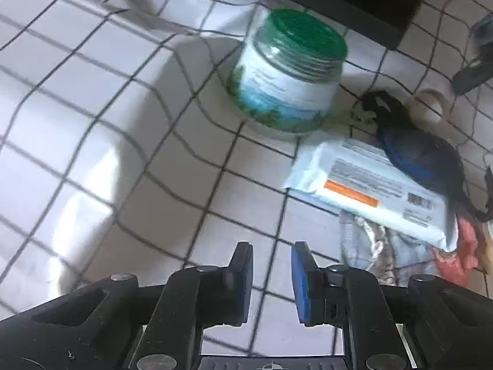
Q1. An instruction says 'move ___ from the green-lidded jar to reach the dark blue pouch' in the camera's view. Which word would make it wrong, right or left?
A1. Left.

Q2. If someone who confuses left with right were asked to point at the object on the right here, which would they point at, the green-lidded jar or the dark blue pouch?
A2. The green-lidded jar.

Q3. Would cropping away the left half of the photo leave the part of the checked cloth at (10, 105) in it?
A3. No.

